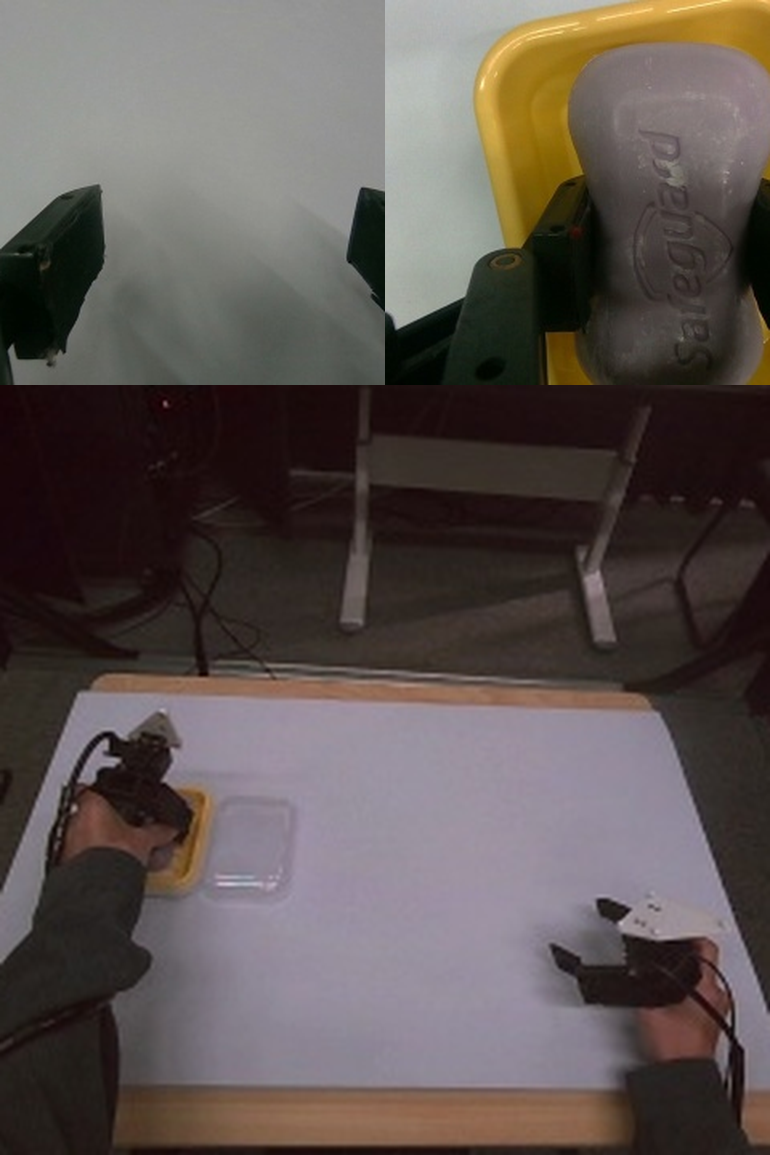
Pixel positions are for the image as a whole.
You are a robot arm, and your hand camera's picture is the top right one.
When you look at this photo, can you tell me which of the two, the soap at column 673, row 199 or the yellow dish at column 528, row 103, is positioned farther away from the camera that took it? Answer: yellow dish
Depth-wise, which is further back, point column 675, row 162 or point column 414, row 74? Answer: point column 414, row 74
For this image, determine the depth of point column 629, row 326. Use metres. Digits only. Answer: 0.071
